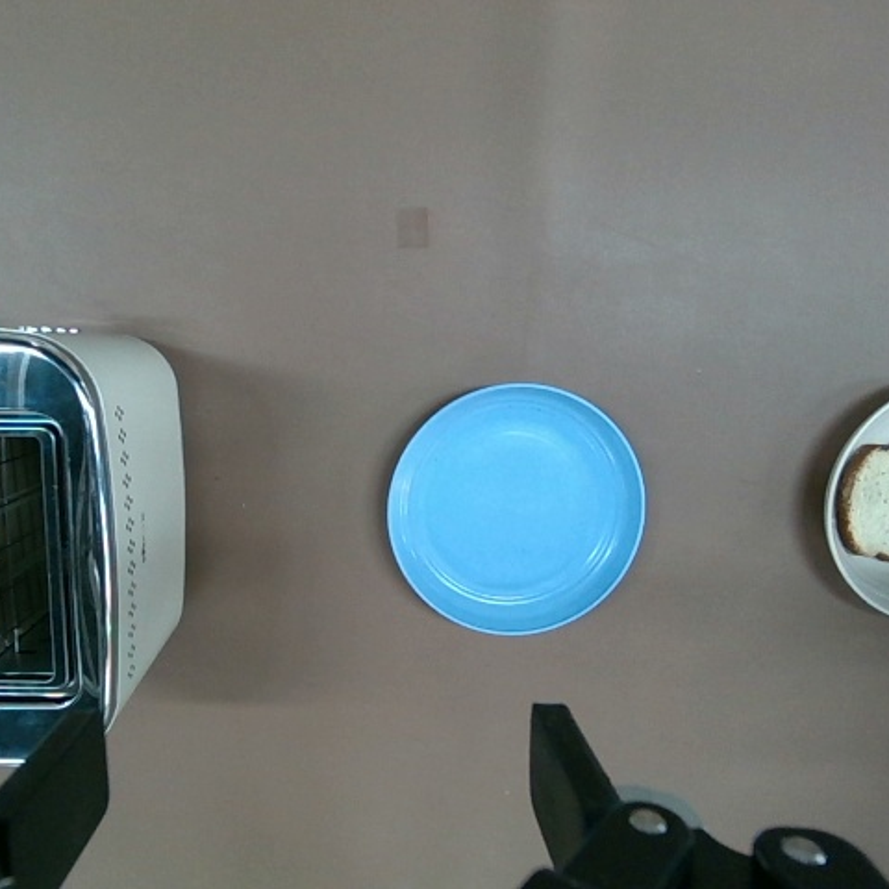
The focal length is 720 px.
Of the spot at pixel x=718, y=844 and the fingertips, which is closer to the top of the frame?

The fingertips.

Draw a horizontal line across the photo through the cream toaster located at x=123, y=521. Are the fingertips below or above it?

Below.

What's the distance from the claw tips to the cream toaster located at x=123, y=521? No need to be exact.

11 in.

